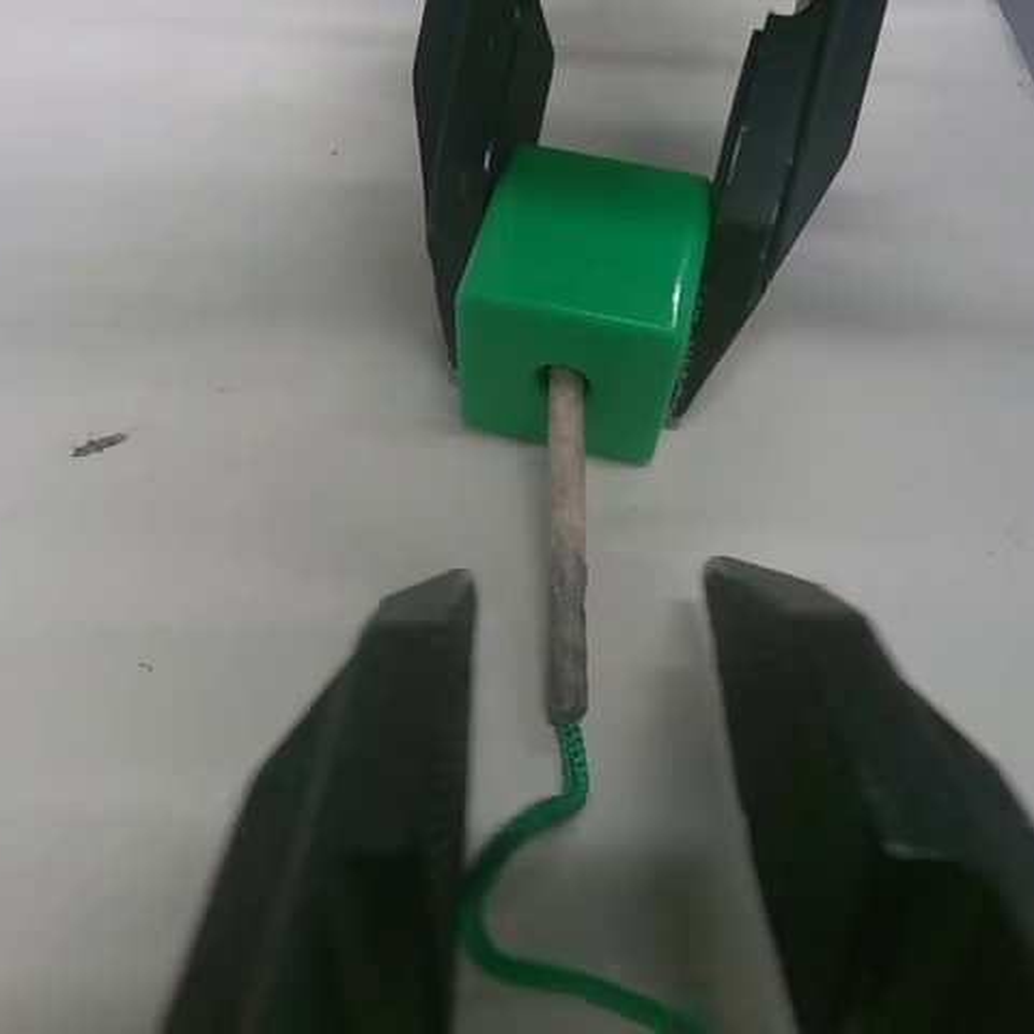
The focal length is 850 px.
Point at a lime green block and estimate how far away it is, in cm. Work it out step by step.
Position in the image: (587, 263)
Edge pixels: (466, 276), (690, 325)
Size in the image = sqrt((690 - 466)**2 + (325 - 276)**2) = 229 px
Actual size ~ 2.7 cm
Distance = focal length * actual size / size in the image = 850 * 2.7 / 229 = 10.0 cm
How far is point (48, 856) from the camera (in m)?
0.091
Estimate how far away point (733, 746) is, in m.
0.091
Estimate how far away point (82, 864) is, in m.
0.090
